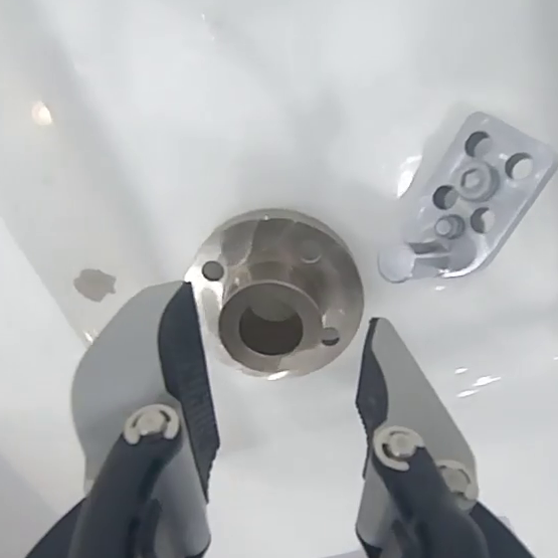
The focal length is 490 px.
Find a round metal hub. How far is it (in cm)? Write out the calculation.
Position in the image: (276, 283)
Endpoints: (247, 215), (312, 370)
Apparent size = sqrt((312 - 247)^2 + (370 - 215)^2) = 168 px
Real size ≈ 4.9 cm
Distance from the camera = focal length * real size / apparent size = 490 * 4.9 / 168 = 14.3 cm
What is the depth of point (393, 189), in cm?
13.8
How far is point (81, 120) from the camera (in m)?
0.13
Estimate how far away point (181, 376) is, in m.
0.11
